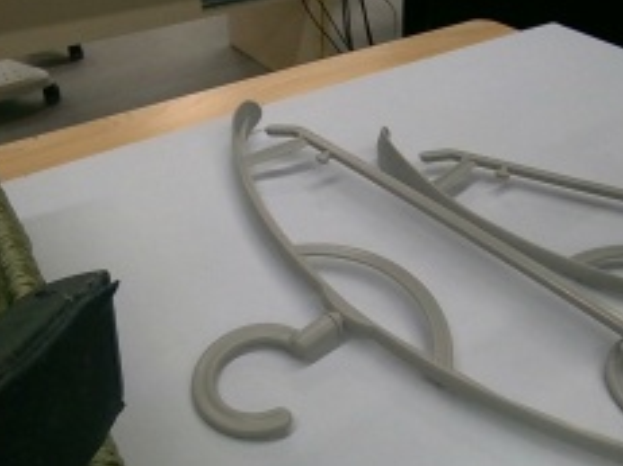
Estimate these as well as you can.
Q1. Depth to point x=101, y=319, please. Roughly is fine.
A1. 3 inches

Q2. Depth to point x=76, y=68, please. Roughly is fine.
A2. 81 inches

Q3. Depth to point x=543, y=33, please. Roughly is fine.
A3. 26 inches

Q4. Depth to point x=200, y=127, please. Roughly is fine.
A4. 19 inches

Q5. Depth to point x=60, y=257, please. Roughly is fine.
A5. 14 inches

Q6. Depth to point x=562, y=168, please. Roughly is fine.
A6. 17 inches

